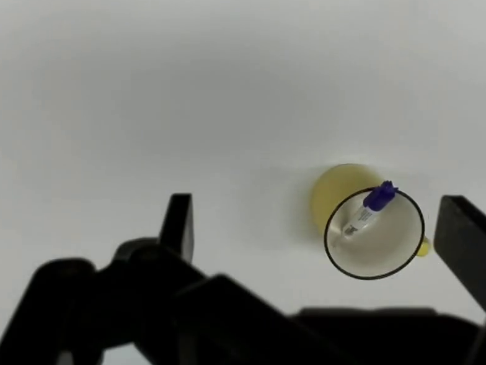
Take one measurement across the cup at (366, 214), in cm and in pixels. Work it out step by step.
Actual size ≈ 12.1 cm
Edges: (345, 164), (391, 274)
Apparent size = √((391 − 345)² + (274 − 164)²) = 119 px
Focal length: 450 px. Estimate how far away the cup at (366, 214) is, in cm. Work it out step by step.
Distance = focal length × actual size / apparent size = 450 × 12.1 / 119 = 45.8 cm
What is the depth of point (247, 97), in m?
0.47
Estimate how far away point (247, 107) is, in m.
0.47
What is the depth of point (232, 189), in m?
0.50
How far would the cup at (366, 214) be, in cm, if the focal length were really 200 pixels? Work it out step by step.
Distance = focal length × actual size / apparent size = 200 × 12.1 / 119 = 20.3 cm
